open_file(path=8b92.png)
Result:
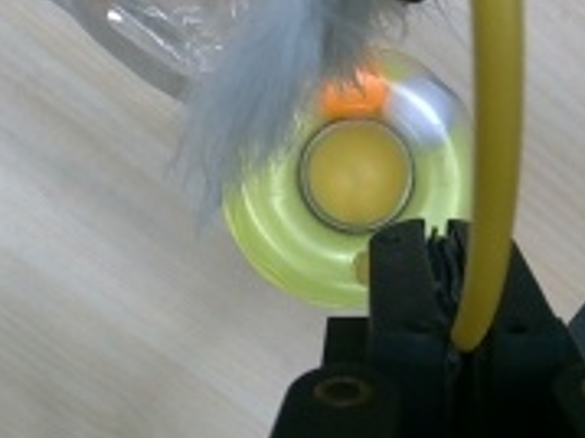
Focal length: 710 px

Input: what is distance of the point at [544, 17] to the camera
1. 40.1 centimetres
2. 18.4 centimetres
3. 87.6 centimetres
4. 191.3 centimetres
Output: 1. 40.1 centimetres
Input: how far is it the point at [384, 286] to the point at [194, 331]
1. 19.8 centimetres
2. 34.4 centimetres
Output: 2. 34.4 centimetres
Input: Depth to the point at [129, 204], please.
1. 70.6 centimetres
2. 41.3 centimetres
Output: 2. 41.3 centimetres
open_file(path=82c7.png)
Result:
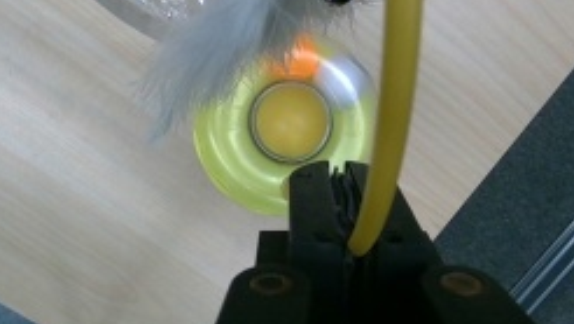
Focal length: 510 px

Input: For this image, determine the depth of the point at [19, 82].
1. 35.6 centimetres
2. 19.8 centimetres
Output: 1. 35.6 centimetres
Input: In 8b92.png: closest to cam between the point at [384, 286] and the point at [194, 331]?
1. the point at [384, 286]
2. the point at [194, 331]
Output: 1. the point at [384, 286]
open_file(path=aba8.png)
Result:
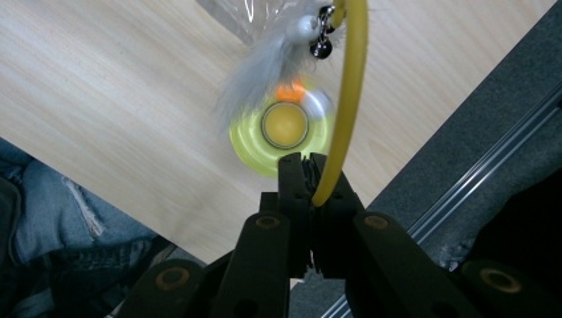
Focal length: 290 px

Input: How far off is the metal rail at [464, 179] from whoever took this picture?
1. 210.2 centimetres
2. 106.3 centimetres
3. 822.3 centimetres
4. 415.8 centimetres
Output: 2. 106.3 centimetres
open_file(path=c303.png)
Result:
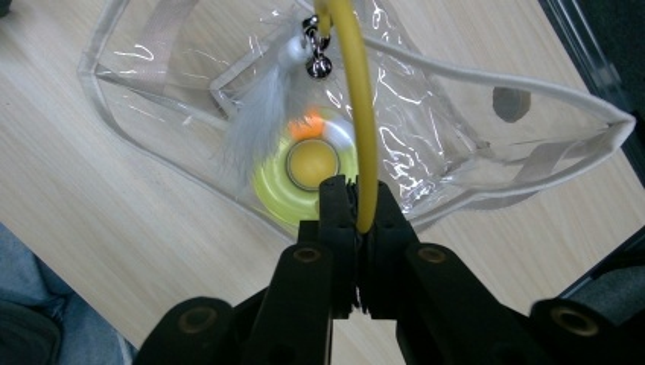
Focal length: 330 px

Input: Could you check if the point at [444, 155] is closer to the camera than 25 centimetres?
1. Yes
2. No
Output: 2. No
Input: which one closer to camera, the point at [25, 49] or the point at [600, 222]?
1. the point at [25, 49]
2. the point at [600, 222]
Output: 1. the point at [25, 49]
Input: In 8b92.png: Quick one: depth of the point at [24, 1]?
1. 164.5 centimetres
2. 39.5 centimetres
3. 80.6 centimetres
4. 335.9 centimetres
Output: 2. 39.5 centimetres
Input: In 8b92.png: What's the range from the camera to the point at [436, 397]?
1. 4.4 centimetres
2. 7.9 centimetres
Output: 2. 7.9 centimetres
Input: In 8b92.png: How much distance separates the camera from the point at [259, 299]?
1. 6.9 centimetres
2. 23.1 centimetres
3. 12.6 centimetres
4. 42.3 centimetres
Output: 4. 42.3 centimetres
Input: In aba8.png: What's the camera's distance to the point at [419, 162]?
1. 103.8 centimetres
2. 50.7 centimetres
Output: 1. 103.8 centimetres
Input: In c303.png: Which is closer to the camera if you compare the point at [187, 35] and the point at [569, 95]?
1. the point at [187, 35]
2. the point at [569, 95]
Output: 2. the point at [569, 95]
